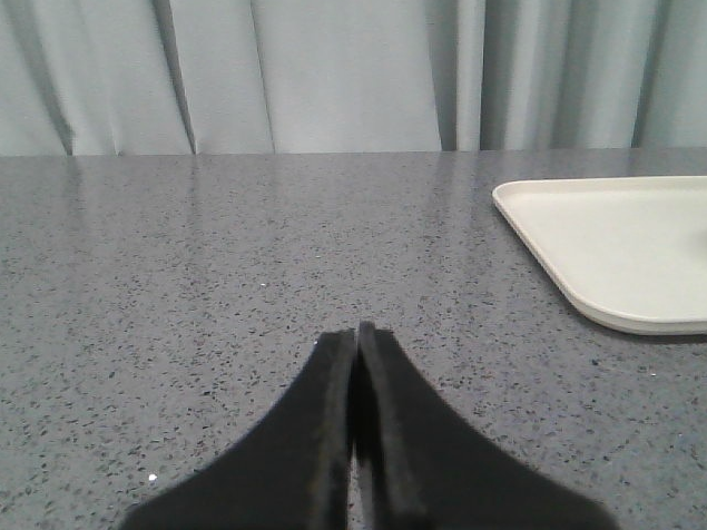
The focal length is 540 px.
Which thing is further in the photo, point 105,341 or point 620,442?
point 105,341

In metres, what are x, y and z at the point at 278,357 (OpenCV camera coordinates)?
(-0.035, 0.044, 0.260)

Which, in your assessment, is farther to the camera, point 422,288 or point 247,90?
point 247,90

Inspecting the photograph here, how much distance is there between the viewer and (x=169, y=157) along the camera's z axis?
1.946ft

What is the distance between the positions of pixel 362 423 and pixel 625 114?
61.2 centimetres

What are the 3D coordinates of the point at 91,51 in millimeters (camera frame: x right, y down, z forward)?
(-266, -217, 551)

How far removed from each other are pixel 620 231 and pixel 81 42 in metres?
0.530

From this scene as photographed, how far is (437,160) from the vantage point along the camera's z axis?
565 mm

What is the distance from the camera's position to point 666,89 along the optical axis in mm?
604

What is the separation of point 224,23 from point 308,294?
35.6cm

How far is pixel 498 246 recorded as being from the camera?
0.368 metres

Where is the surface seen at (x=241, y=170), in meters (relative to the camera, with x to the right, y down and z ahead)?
(-0.112, -0.094, 0.541)

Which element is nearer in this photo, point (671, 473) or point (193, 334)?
point (671, 473)

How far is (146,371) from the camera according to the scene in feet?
0.830

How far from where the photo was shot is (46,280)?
1.104 ft

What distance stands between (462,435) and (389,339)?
0.037 meters

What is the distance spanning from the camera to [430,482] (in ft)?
0.214

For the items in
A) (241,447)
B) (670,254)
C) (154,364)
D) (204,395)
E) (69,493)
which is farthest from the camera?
(670,254)

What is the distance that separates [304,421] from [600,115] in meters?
0.620

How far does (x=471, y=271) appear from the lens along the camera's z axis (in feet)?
1.105

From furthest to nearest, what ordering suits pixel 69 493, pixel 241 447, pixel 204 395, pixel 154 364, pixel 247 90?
pixel 247 90 > pixel 154 364 > pixel 204 395 > pixel 69 493 > pixel 241 447

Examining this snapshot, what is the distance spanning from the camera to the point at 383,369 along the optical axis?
99 mm

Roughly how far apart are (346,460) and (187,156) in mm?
558
